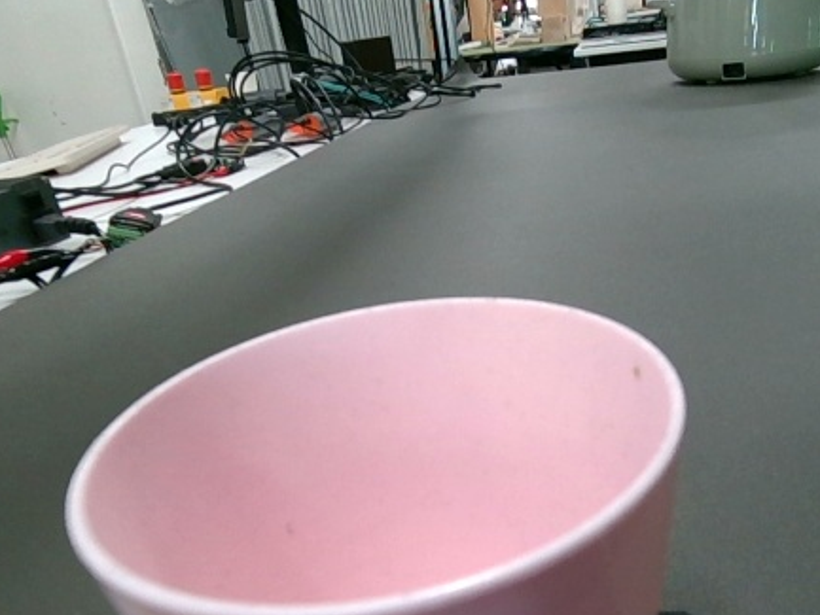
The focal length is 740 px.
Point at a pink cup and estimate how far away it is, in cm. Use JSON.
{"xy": [374, 530], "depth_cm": 16.9}
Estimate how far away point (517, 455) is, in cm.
16.2
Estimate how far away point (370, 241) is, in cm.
49.4
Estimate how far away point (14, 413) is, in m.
0.308
